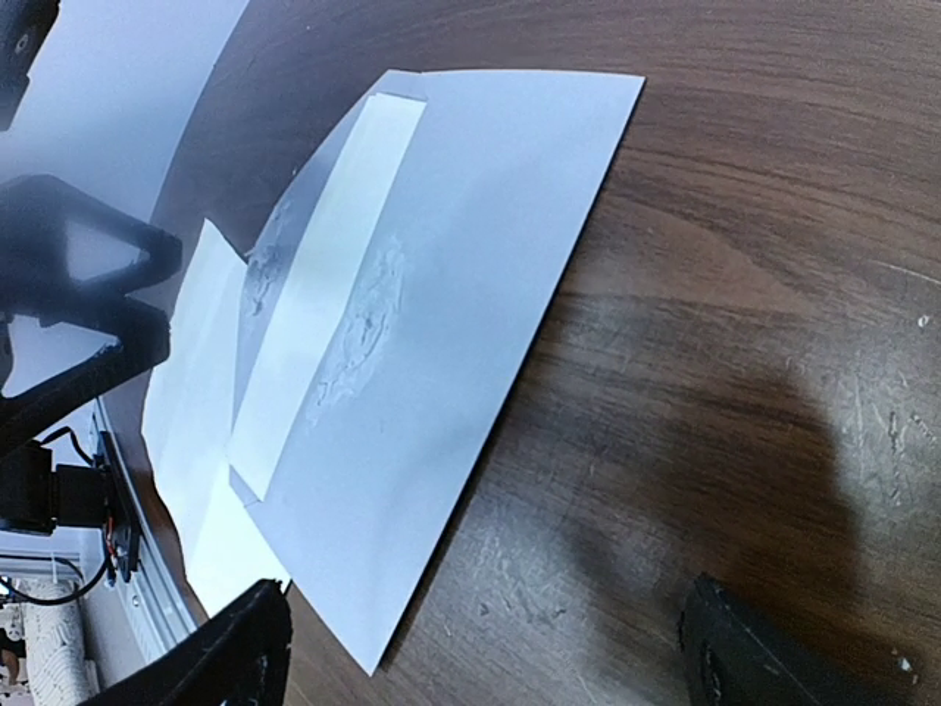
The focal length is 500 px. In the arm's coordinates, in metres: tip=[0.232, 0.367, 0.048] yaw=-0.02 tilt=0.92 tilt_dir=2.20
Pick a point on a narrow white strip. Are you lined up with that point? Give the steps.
Narrow white strip: at (325, 268)
Where the gripper would land if lowered straight down: (568, 587)
Offset right in the picture ≈ -0.107 m
Offset up in the picture ≈ 0.120 m
Picture right, in the arm's axes = (cos(yaw), sin(yaw)) = (cos(-0.02), sin(-0.02)) = (1.000, -0.020)
Picture up, in the arm's axes = (-sin(yaw), cos(yaw)) = (0.020, 1.000)
Move = offset right × picture right + offset up × picture up = -0.107 × (1.000, -0.020) + 0.120 × (0.020, 1.000) = (-0.105, 0.122) m
Target = tip + move = (0.232, 0.367) + (-0.105, 0.122) = (0.127, 0.489) m
Length of the move = √((-0.105)² + 0.122²) = 0.161 m
Lined up (within 0.02 m)? 0.161 ≥ 0.02, so no
